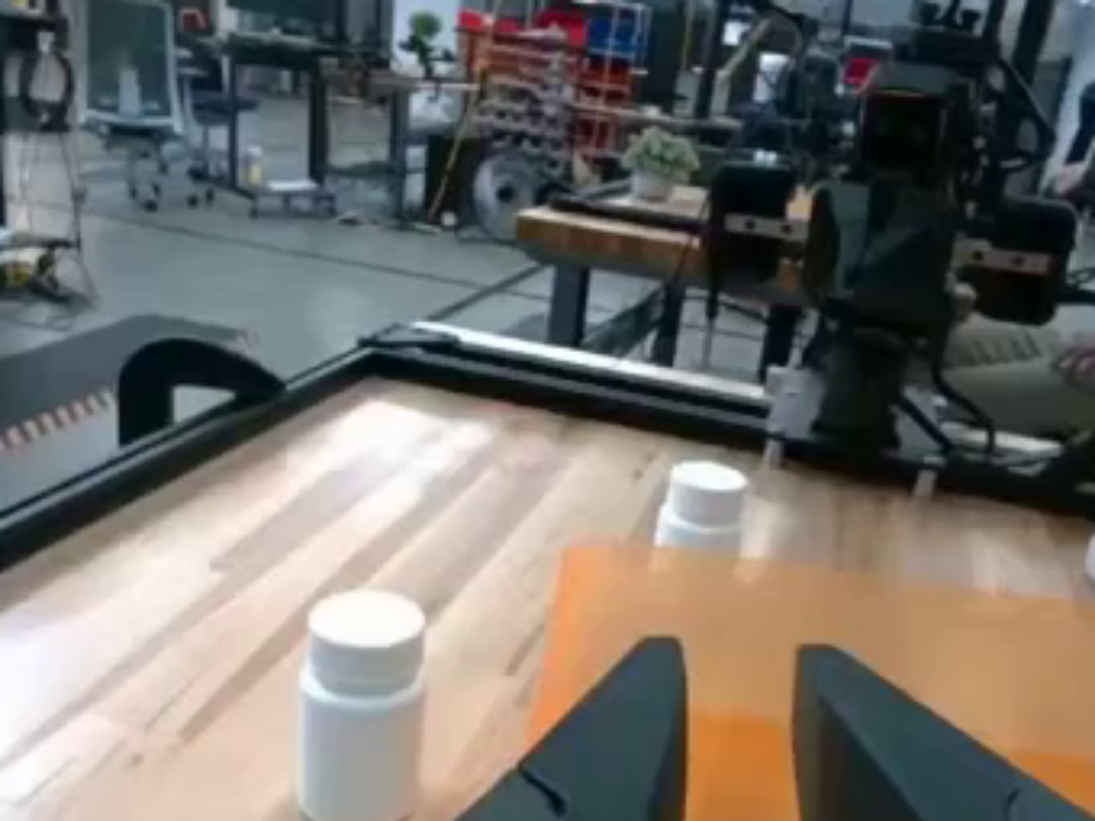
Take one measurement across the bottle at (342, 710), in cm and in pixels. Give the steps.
Physical size ≈ 3.6 cm
Endpoints: (299, 709), (418, 713)
Size in pixels = sqrt((418 - 299)^2 + (713 - 709)^2) = 119 px
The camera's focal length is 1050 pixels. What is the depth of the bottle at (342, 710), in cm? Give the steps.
Distance = focal length * physical size / size in pixels = 1050 * 3.6 / 119 = 31.8 cm
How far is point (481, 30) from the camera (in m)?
4.086
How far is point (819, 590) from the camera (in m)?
0.423
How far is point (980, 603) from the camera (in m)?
0.427
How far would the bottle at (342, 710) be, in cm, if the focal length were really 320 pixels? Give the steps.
Distance = focal length * physical size / size in pixels = 320 * 3.6 / 119 = 9.7 cm
